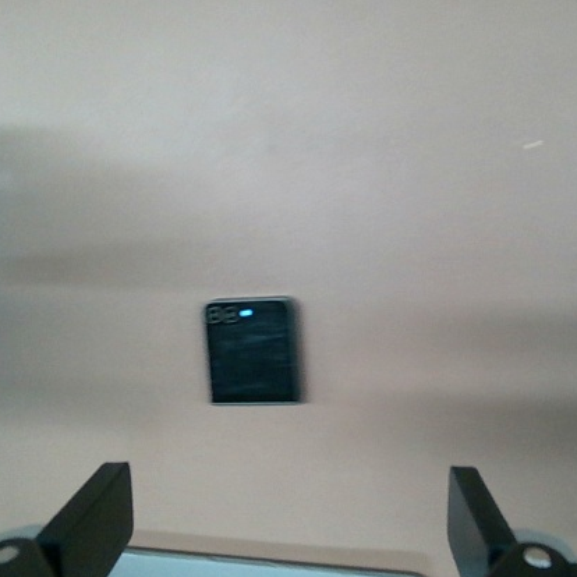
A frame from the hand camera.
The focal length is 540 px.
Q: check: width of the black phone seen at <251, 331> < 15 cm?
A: yep
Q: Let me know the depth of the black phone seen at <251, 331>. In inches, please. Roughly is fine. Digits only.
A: 17
